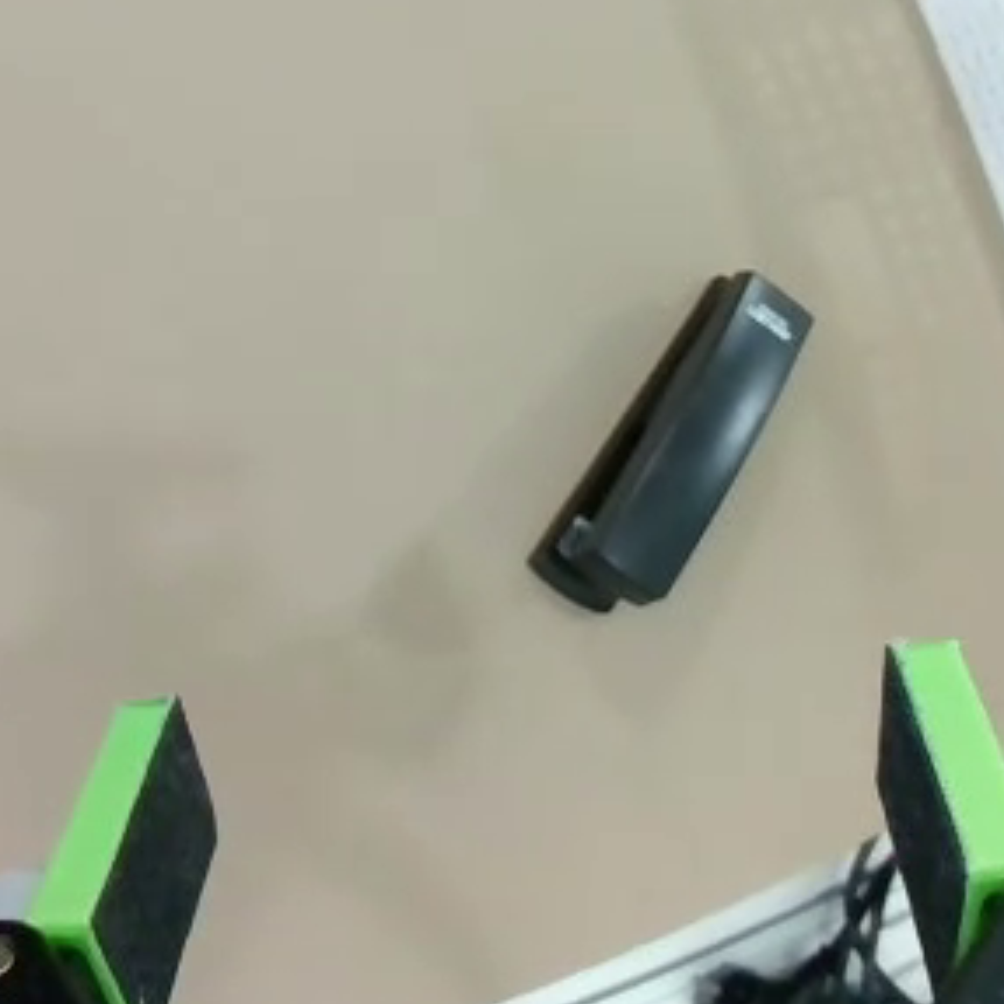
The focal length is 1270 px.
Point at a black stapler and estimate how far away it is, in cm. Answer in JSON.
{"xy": [645, 502], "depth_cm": 37.2}
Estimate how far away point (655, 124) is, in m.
0.438
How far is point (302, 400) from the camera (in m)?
0.410
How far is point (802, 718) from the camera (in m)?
0.420
